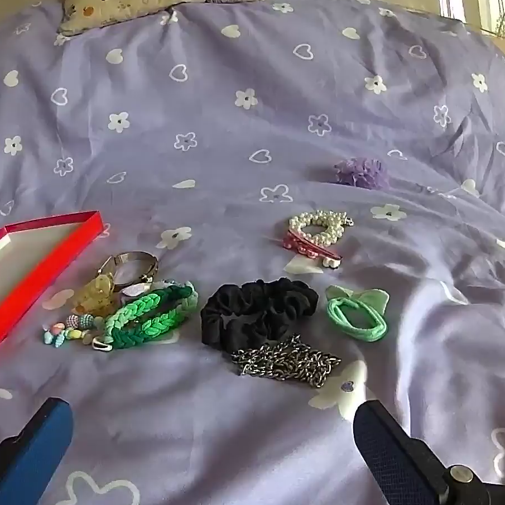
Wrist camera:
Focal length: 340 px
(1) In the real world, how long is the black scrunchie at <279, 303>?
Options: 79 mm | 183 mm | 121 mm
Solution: 79 mm
